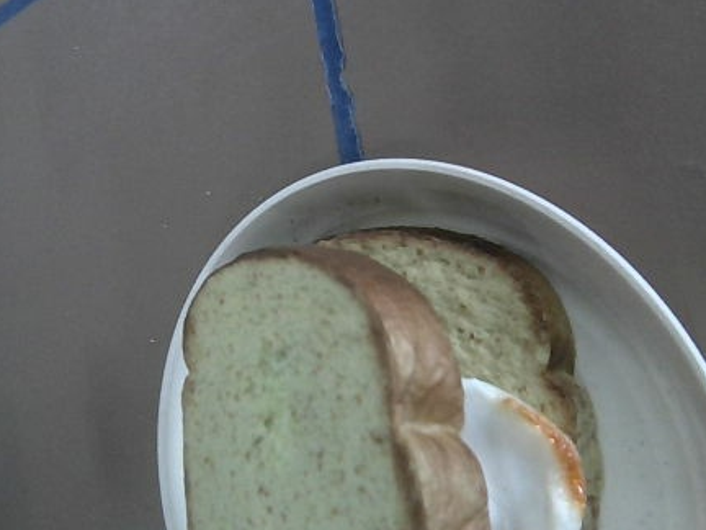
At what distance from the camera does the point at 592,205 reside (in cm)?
21.4

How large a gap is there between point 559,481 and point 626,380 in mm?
56

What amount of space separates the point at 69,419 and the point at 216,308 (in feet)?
0.762

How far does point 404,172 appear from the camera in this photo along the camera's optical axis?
0.716ft

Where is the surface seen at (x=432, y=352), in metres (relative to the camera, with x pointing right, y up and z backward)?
(0.016, -0.018, -0.154)

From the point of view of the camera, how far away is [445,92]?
0.239 meters

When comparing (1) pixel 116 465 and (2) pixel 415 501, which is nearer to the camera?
(2) pixel 415 501

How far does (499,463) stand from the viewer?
0.542ft

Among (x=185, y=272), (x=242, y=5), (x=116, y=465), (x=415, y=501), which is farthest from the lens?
(x=116, y=465)

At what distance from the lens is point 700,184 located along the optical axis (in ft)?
0.648

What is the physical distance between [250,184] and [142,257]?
0.234ft

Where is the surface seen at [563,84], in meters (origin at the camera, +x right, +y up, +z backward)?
(0.061, 0.053, -0.217)

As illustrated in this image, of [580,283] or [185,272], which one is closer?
[580,283]

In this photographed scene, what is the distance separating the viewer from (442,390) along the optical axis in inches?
6.05

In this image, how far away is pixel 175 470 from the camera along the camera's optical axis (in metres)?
0.283

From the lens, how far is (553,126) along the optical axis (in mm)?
219

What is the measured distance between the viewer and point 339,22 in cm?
26.2

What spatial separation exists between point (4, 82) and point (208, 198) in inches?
6.42

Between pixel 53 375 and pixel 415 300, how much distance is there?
27.4 cm

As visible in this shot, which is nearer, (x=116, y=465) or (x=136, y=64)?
(x=136, y=64)

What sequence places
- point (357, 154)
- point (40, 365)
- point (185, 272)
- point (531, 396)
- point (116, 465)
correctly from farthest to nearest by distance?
point (40, 365)
point (116, 465)
point (185, 272)
point (357, 154)
point (531, 396)

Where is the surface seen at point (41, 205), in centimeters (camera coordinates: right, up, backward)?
(-15.4, 3.0, -37.5)

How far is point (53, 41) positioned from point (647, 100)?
0.283 metres
